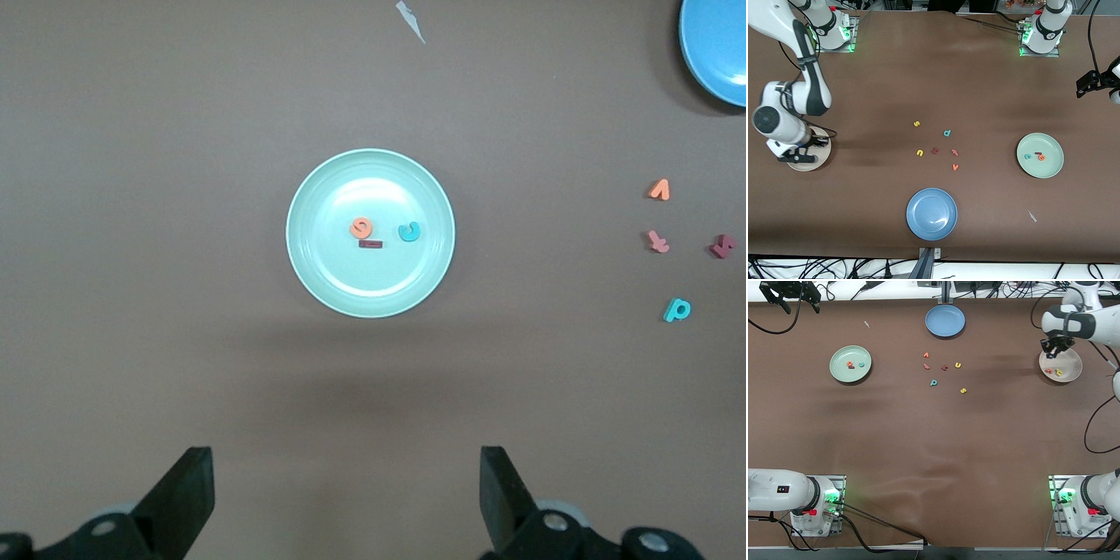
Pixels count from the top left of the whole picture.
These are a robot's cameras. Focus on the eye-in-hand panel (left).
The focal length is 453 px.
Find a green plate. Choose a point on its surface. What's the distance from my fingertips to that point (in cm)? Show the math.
Where the fingertips would meet: pixel (348, 456), depth ≈ 16.4 cm
Green plate: pixel (326, 268), depth ≈ 55.0 cm
Forward = object depth - fingertip depth = 55.0 - 16.4 = 38.6 cm
Right of the fingertips ≈ -5.0 cm
Down from the fingertips ≈ -8.2 cm
Distance = √(forward² + right² + down²) = √(38.6² + (-5.0)² + (-8.2)²) = 39.8 cm
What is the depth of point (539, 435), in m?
0.592
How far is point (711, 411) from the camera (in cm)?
59.1
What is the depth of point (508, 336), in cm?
57.4
